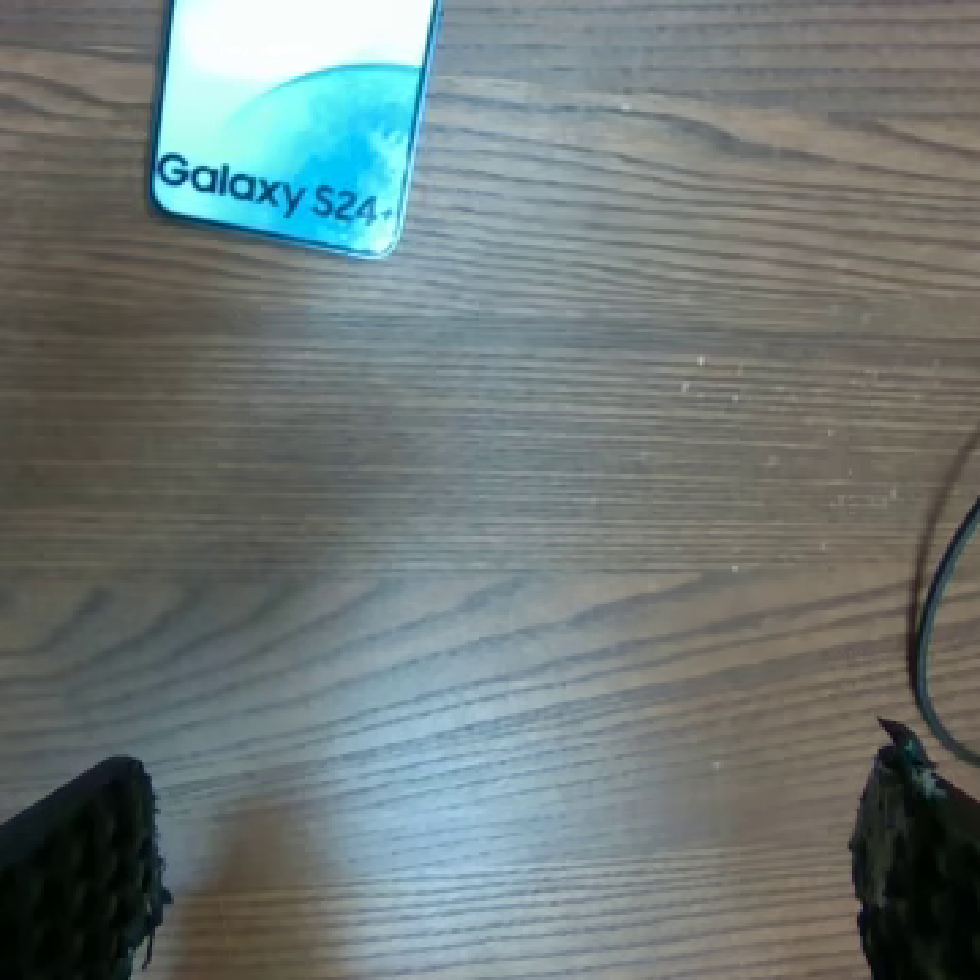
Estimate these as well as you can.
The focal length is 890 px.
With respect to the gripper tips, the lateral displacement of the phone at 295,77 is 2.1 in to the left.
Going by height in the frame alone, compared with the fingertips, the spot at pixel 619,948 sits lower.
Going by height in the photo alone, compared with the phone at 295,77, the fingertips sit lower.
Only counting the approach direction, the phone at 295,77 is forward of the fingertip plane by 8.4 in.
